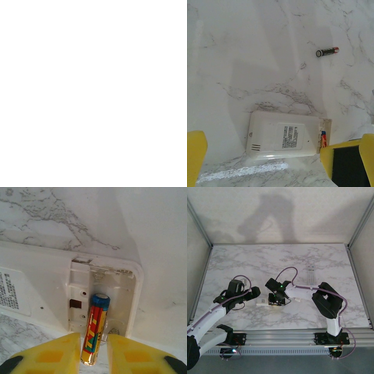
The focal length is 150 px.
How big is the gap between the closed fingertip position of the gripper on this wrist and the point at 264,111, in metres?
0.085

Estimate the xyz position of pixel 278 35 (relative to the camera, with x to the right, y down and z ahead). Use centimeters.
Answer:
(-0.3, -7.4, 19.6)

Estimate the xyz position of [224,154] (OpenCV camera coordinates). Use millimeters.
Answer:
(-59, 65, 162)

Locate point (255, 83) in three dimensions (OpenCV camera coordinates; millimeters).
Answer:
(-29, -12, 180)

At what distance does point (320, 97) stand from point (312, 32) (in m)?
0.098

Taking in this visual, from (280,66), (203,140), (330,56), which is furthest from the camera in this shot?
(330,56)

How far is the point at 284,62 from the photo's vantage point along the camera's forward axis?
200 millimetres

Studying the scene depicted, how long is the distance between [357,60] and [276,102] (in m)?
0.184

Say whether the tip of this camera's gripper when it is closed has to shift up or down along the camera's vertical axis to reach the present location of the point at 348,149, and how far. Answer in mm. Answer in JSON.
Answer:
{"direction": "down", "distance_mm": 30}

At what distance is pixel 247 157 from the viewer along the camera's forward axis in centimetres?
17.5

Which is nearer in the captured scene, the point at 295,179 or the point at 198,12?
the point at 198,12

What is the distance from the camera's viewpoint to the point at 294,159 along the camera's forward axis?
0.208 metres

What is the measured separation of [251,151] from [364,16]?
31.8 centimetres

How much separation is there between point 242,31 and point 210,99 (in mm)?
83

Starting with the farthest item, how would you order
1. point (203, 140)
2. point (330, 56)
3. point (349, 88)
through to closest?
point (349, 88) → point (330, 56) → point (203, 140)

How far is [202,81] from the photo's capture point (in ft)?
0.498

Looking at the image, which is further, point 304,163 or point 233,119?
point 304,163

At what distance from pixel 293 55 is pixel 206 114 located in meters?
0.130

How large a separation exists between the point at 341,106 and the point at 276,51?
0.476 ft

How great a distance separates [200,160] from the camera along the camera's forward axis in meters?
0.091

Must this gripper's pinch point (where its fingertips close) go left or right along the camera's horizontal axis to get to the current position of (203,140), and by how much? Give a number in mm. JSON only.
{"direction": "left", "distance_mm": 49}

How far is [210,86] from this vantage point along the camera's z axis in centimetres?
15.6

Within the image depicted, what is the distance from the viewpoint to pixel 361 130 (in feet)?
0.937

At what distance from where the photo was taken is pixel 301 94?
214 millimetres

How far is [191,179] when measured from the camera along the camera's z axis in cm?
8.3

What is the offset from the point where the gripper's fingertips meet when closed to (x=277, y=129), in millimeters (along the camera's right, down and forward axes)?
(-6, 11, 79)

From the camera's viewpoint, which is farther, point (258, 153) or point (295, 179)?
point (295, 179)
